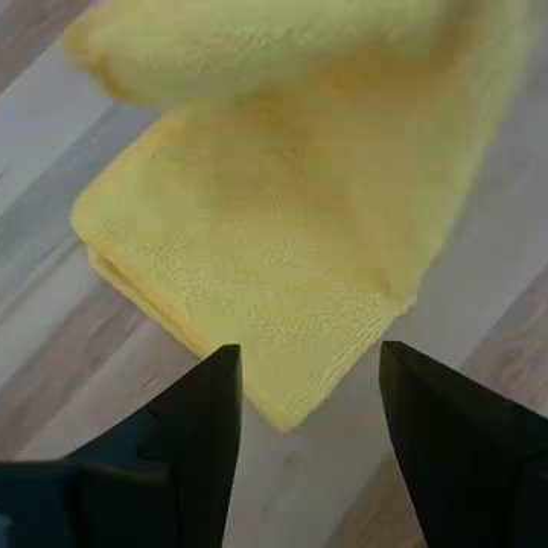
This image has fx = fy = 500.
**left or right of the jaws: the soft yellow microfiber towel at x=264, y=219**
left

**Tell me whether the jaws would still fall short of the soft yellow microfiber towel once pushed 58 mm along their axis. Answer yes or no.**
yes

